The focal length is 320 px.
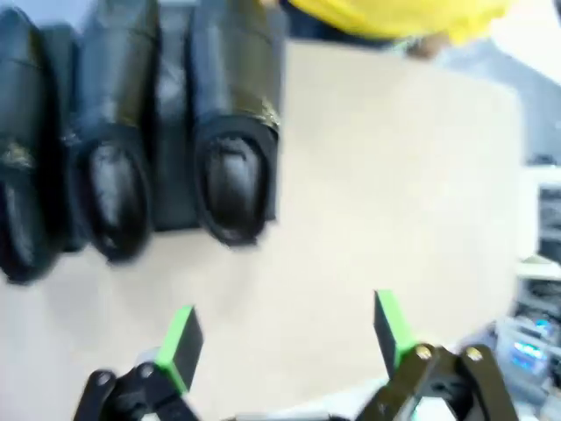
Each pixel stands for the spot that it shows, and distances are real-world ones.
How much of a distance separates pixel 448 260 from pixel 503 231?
8.29 inches

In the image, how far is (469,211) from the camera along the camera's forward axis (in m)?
0.566

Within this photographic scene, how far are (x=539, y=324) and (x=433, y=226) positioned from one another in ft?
7.678

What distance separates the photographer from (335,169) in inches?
17.96

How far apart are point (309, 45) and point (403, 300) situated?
0.454m

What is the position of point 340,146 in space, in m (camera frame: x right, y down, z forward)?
(0.086, -0.102, 0.456)

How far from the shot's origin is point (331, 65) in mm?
438

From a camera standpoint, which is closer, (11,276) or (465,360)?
(465,360)

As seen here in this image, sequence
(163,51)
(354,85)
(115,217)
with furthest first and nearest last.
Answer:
(354,85) → (163,51) → (115,217)

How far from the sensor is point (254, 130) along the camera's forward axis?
0.249 metres

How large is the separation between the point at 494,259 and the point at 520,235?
13.0 centimetres

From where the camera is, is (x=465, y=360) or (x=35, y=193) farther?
(x=35, y=193)

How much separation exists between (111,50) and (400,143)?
0.436m

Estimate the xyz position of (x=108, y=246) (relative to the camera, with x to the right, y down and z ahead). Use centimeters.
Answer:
(-14.6, 2.6, 24.0)

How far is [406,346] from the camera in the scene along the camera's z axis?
10.5 cm

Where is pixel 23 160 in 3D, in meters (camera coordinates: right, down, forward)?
(-0.210, -0.045, 0.195)

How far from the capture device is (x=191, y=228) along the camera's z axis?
34.0 centimetres

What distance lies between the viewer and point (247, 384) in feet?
1.476

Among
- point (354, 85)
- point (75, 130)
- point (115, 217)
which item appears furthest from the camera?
point (354, 85)

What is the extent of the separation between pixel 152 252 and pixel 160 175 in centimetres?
12.3

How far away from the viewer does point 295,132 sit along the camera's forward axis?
16.97 inches

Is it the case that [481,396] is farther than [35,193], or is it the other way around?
[35,193]

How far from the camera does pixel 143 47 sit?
0.225 m
